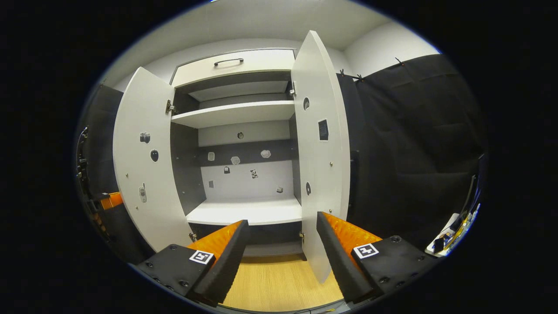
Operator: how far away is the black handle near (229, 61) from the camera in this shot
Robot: 357 mm
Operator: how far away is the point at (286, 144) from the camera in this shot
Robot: 713 mm
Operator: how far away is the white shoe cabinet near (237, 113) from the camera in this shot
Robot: 482 mm
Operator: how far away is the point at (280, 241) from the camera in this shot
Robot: 610 mm
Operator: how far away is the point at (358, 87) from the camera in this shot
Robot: 798 mm
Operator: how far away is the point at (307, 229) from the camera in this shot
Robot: 421 mm
